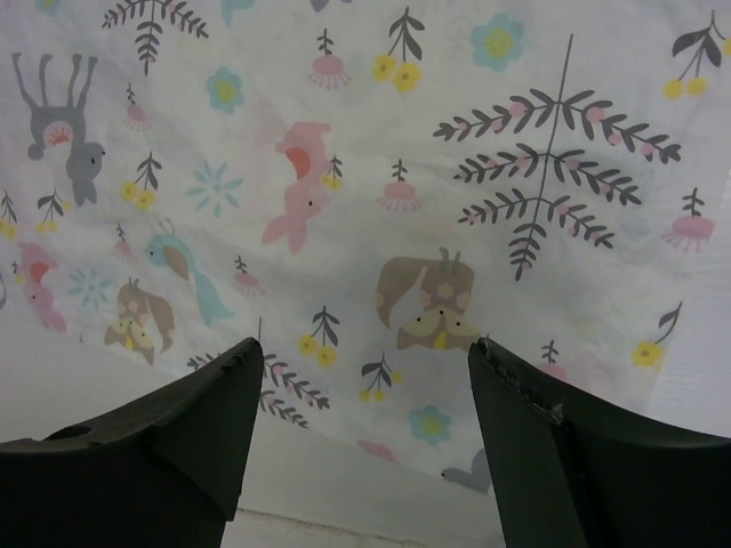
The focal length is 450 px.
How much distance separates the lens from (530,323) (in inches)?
9.42

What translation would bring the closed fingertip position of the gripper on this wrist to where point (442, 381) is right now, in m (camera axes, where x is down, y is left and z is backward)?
(0.038, -0.044, -0.114)

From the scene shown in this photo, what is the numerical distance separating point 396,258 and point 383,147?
6.2cm

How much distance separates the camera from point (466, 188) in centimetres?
23.7

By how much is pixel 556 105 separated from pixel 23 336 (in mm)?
446

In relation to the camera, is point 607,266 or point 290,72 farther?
point 290,72

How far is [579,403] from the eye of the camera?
88 mm

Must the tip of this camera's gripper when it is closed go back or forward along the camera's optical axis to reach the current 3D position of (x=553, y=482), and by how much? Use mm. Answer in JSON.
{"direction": "back", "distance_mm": 66}

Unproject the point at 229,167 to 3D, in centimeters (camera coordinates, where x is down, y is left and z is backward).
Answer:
(-6.9, 8.9, -28.2)

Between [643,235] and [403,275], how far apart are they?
122 mm

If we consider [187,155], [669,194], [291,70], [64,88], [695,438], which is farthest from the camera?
[64,88]

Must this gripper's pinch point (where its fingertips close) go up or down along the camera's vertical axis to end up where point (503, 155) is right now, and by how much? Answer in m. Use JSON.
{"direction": "up", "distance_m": 0.085}

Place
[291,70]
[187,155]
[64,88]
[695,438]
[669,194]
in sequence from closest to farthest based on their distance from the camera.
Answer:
1. [695,438]
2. [669,194]
3. [291,70]
4. [187,155]
5. [64,88]

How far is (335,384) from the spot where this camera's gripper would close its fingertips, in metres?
0.147

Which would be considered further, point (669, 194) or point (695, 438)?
point (669, 194)

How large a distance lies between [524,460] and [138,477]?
0.076 m

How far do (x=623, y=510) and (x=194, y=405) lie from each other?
3.03 inches

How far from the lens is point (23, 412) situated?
404 mm

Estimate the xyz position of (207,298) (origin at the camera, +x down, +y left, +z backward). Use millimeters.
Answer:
(15, 113, -308)

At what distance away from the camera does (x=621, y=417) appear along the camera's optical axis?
0.265 ft

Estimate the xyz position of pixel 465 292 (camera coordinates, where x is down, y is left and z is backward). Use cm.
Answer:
(0.9, -5.2, -24.8)

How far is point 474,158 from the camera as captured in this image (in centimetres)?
23.2

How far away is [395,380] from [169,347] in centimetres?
17.3

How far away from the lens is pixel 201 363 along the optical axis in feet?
1.055

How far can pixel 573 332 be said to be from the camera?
233 mm

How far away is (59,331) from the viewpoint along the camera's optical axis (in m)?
0.367

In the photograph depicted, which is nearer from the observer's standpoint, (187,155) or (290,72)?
(290,72)
